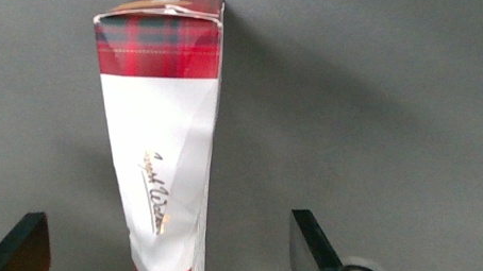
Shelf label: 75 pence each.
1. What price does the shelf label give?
75 pence each
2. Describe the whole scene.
A long white package with a red tartan band at its top end rests on a plain grey surface. Some writing is printed along its white part, and a soft shadow falls to its right. Dark gripper fingers show at the lower left and lower right.
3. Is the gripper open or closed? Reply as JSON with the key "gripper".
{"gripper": "open"}
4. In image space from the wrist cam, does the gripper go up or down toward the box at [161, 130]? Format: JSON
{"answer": "up"}
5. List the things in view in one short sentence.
There is a white and red tartan package, a grey surface and two dark gripper fingers.
